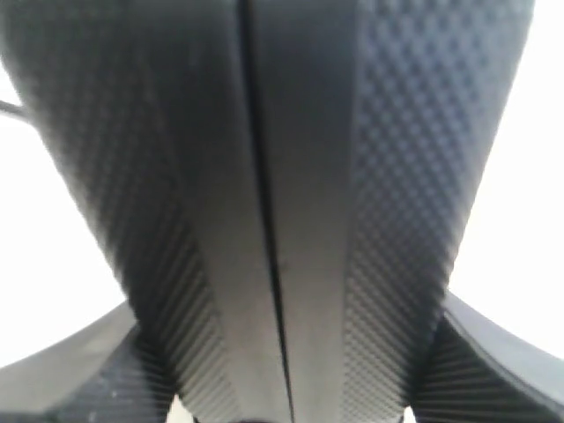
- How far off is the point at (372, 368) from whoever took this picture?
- 2.6 inches
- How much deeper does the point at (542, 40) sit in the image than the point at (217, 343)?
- 16.1 inches
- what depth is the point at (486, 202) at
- 20.6 inches
